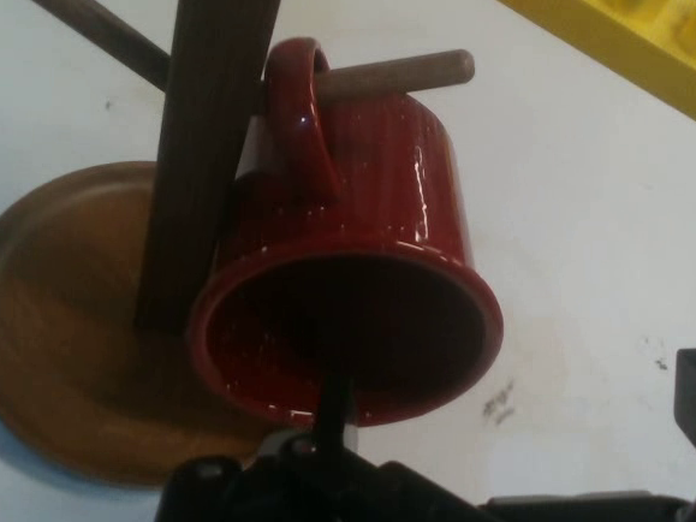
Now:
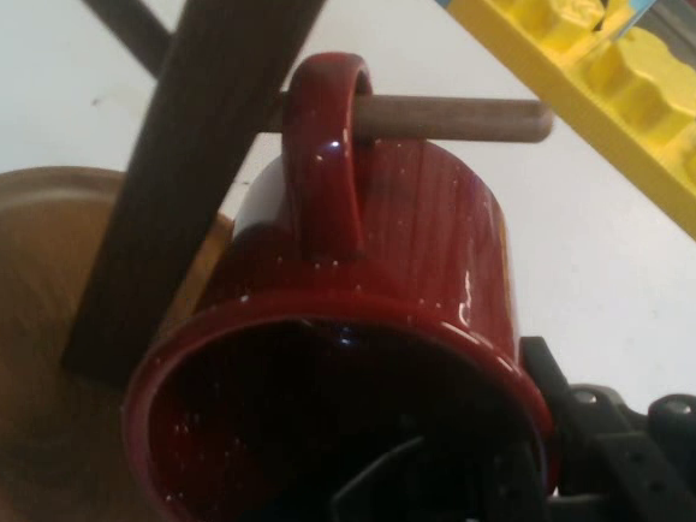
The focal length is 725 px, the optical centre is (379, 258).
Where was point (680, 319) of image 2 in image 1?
[672, 191]
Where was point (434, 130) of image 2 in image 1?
[382, 89]
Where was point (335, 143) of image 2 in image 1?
[306, 117]
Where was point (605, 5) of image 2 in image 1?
out of view
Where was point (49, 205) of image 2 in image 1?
[94, 200]
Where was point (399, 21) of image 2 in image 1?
out of view
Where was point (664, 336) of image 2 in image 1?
[657, 209]
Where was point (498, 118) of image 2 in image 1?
[429, 71]
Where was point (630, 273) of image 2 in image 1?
[619, 158]
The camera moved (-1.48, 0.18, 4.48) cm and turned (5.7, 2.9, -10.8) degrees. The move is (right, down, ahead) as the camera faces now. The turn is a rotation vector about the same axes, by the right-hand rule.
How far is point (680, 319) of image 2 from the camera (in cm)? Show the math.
Same point in image 1: (672, 191)
Lens distortion: small
Without the rotation = (672, 191) rotated by (-5.7, -2.9, 10.8) degrees = (631, 315)
Disparity in x = 631 - 680 = -49 px
Pixels from centre = 631 - 379 = 252 px
Depth = (focal length × move right - pixels from centre × move ahead) / disparity = (725 × (-1.48) - 252 × 4.48) / (-49) = (-1073 - 1128.96) / (-49) = -2201.96 / (-49) = 44.9 cm
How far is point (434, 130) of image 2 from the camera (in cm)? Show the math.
Same point in image 1: (382, 89)
Lens distortion: small
Without the rotation = (382, 89) rotated by (-5.7, -2.9, 10.8) degrees = (370, 163)
Disparity in x = 370 - 434 = -64 px
Pixels from centre = 370 - 379 = -9 px
Depth = (focal length × move right - pixels from centre × move ahead) / disparity = (725 × (-1.48) - (-9) × 4.48) / (-64) = (-1073 - (-40.32)) / (-64) = -1032.68 / (-64) = 16.1 cm
